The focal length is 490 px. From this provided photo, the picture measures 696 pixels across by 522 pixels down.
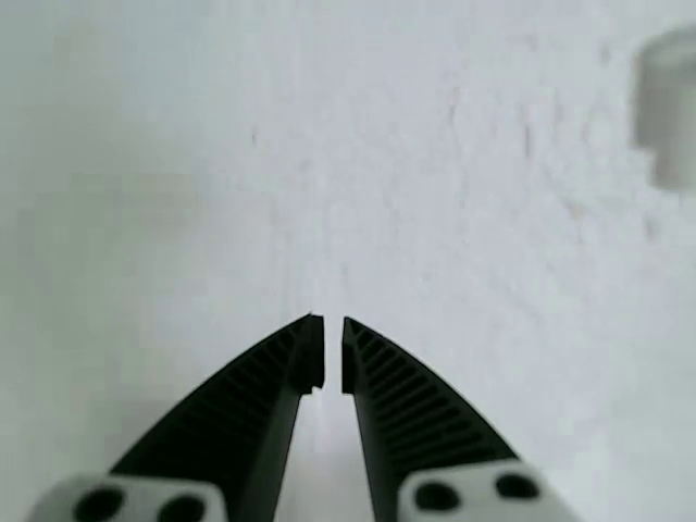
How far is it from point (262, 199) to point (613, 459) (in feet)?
0.715

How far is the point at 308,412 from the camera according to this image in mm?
260

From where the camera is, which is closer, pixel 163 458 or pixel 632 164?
pixel 163 458

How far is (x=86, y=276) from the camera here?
0.888 ft

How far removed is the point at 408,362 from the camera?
0.112 m

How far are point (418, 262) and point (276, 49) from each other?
12.9cm

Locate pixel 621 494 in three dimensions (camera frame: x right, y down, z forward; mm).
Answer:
(135, 115, 242)

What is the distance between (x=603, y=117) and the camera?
232 mm

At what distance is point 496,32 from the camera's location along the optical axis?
234mm

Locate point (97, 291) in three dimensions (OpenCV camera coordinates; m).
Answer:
(-0.137, 0.018, 0.271)

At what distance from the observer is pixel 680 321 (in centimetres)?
23.5

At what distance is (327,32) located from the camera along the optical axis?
0.244m

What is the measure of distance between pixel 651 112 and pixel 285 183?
17.8 centimetres

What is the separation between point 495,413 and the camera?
24.8 centimetres

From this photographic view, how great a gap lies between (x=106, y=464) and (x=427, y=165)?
0.790 ft

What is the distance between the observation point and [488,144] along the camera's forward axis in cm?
23.9

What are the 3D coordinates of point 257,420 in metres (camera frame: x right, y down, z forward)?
(-0.017, 0.031, 0.094)

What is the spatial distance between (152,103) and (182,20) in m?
0.045

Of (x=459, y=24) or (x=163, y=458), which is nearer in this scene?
(x=163, y=458)

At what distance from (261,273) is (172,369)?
7.3 cm
